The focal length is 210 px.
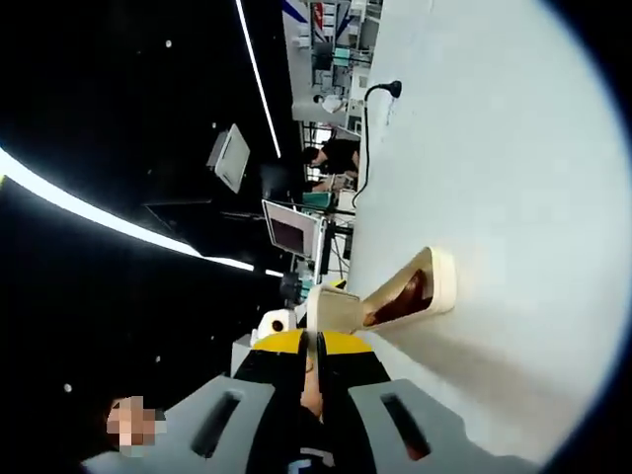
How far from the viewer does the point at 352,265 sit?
2.256ft

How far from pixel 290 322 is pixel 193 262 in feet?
9.968

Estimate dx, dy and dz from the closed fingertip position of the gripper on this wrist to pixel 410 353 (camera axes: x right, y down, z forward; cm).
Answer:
(8.7, 6.3, 4.4)

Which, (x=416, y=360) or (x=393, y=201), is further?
(x=393, y=201)

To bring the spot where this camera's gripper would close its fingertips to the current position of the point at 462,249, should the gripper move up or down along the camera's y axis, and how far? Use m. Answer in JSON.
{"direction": "up", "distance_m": 0.045}

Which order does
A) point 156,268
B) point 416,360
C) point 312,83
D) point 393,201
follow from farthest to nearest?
point 312,83
point 156,268
point 393,201
point 416,360

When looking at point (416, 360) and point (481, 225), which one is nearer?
point (481, 225)

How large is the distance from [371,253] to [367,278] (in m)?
0.056

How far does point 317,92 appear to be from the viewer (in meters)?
4.658

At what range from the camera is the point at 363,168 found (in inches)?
28.29

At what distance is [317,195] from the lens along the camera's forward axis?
1957 mm

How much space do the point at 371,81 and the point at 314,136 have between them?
558.8 cm

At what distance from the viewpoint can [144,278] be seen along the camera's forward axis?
6.049 feet

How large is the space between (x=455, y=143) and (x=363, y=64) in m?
4.273

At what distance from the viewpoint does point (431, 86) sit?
0.175 metres

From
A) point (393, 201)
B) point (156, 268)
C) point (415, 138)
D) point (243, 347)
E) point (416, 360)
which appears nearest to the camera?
point (416, 360)

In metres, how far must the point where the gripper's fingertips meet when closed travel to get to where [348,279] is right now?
0.608

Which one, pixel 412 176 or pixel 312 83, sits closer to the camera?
pixel 412 176

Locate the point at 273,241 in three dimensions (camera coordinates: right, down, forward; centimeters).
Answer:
(-20.4, 2.6, 105.0)

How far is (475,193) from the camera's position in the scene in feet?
0.380

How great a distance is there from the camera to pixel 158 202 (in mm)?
600

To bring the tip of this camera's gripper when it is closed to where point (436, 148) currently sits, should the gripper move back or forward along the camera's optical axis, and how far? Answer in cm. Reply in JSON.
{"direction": "forward", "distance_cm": 5.0}

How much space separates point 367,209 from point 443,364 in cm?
47.1

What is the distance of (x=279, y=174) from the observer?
79.90 inches

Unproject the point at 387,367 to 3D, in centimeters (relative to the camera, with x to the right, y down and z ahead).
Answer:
(9.4, 16.6, 21.3)

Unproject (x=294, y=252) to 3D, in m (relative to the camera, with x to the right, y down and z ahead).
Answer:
(-0.093, 0.082, 1.061)

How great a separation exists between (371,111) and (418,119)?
50.4 centimetres
